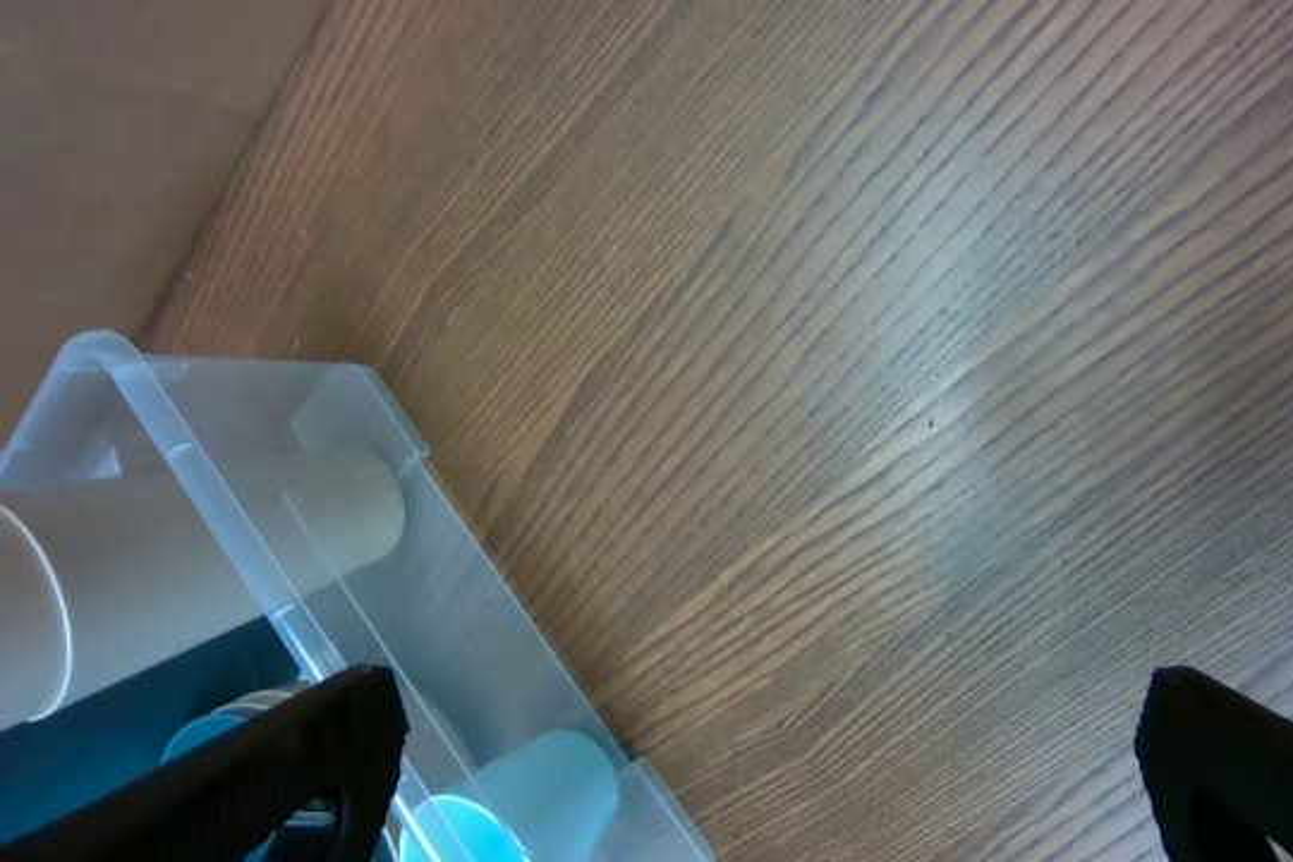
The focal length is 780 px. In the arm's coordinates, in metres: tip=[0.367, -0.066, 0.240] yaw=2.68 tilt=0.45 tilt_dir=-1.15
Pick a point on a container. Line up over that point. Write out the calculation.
Container: pixel (108, 434)
Going straight down, the gripper lands at: (968, 428)
Offset right in the image ≈ -0.379 m
Offset up in the image ≈ -0.009 m
Image right, in the arm's axes = (cos(yaw), sin(yaw)) = (cos(2.68), sin(2.68)) = (-0.895, 0.445)
Image up, in the arm's axes = (-sin(yaw), cos(yaw)) = (-0.445, -0.895)
Move = offset right × image right + offset up × image up = -0.379 × (-0.895, 0.445) + (-0.009) × (-0.445, -0.895) = (0.343, -0.161) m
New position = tip + move = (0.367, -0.066) + (0.343, -0.161) = (0.710, -0.227) m
Distance to move = √(0.343² + (-0.161)²) = 0.379 m
Lined up to begin with (within 0.02 m)? 0.379 ≥ 0.02, so no
